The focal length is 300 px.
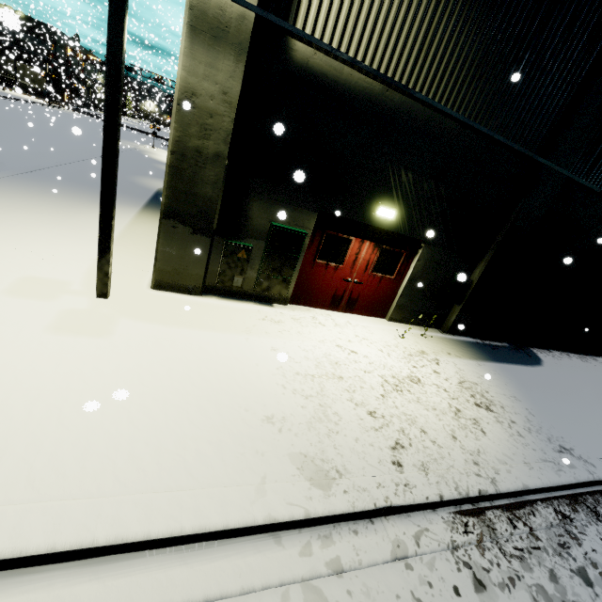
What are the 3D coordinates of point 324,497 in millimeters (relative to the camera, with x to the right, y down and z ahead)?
(246, 2091, 3209)

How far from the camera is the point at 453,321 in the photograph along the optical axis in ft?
29.1

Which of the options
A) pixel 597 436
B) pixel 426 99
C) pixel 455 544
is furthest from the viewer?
pixel 597 436

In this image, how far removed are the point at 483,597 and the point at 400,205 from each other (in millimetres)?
6474

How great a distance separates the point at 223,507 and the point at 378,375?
372cm

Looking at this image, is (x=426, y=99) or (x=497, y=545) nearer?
(x=497, y=545)

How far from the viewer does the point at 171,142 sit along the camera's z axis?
4.98 m

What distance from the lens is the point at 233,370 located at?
15.2ft

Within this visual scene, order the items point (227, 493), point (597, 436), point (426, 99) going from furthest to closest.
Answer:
point (597, 436)
point (426, 99)
point (227, 493)

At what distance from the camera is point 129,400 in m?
3.58

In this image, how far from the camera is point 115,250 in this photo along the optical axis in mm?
7125

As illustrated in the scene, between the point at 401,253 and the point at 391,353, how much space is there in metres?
2.60

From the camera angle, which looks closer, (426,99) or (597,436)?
(426,99)

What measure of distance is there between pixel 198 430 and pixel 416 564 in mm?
2745

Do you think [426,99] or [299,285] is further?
[299,285]

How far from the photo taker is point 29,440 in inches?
112

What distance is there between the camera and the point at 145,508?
2615 millimetres

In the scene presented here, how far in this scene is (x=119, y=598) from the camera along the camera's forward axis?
7.39 ft

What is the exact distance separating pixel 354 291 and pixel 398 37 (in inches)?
200

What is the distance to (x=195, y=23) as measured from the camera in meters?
4.39

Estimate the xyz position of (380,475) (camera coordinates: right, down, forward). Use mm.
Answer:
(982, 2157, 3721)

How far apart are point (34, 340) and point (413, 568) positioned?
5.27 m

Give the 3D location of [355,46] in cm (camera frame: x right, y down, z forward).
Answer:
(94, -442, 523)
